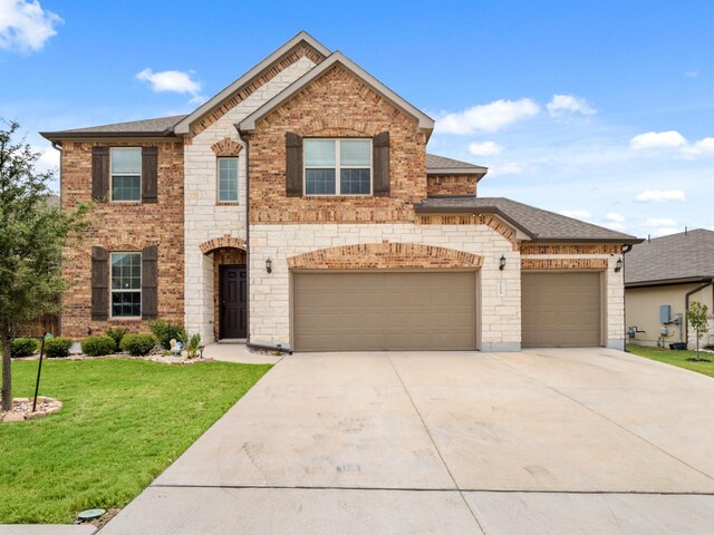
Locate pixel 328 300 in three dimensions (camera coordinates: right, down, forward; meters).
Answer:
(-0.78, 0.91, 13.32)

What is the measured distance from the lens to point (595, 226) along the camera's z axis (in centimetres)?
1472

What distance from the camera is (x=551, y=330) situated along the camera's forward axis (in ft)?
46.2

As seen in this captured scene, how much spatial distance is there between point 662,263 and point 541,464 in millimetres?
17042

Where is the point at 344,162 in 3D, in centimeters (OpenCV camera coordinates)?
(-35, -289, 1327)

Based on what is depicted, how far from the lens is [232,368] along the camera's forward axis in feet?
35.5

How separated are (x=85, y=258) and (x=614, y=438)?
14238mm

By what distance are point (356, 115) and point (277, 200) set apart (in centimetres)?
318

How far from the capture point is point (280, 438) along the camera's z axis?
5.88 meters

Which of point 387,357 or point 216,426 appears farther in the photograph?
point 387,357

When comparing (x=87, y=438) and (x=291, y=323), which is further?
(x=291, y=323)

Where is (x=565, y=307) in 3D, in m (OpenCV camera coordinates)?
(6.05, 1.15, 14.06)

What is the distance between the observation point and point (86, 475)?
4641 mm

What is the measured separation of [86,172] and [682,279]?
1916cm

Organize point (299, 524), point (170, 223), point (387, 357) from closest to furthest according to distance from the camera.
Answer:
point (299, 524) → point (387, 357) → point (170, 223)

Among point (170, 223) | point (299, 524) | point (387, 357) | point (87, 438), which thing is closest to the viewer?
point (299, 524)

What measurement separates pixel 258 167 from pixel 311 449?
30.7ft

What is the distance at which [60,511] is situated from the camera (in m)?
3.87

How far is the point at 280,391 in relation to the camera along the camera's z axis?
8.45 meters

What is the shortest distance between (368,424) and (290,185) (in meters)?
8.15

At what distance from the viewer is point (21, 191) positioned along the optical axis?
698cm

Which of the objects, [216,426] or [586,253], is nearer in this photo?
[216,426]

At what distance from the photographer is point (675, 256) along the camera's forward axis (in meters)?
18.6
